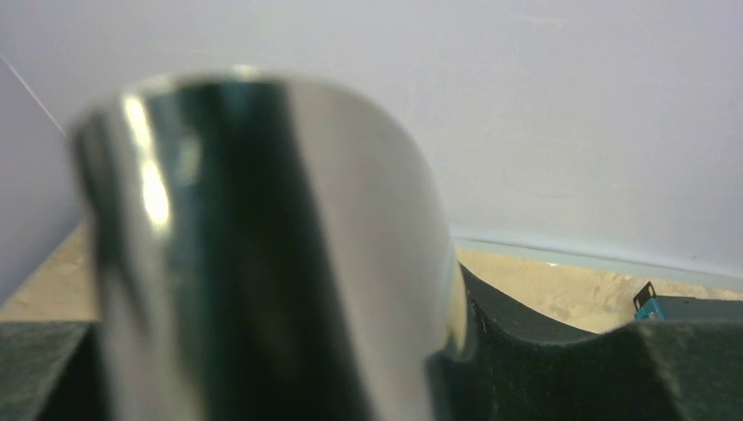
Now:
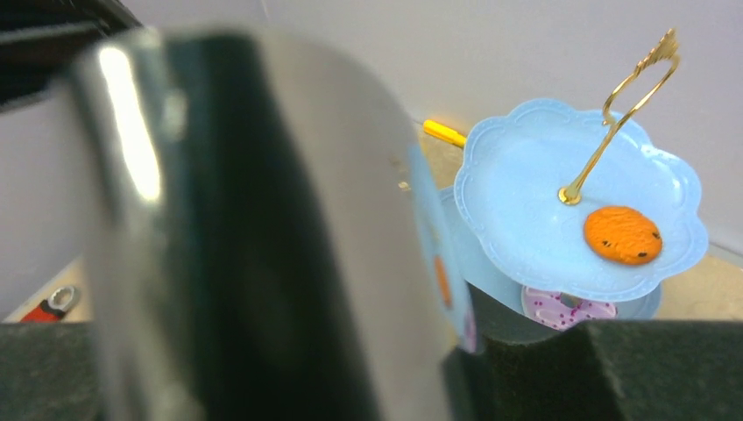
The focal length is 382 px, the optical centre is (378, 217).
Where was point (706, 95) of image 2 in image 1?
[458, 133]
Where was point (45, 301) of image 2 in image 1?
out of view
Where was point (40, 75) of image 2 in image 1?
moved
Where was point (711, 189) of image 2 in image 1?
[501, 204]
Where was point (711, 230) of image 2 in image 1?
[518, 236]
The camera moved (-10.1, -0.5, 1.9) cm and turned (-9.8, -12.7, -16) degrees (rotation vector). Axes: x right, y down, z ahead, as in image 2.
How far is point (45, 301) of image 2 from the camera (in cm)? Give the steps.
Match in image 1: out of view, so can't triangulate
Depth by eye ≈ 44.8 cm
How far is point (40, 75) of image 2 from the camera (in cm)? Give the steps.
Match in image 1: it moved, so can't triangulate
Depth by eye ≈ 13.3 cm
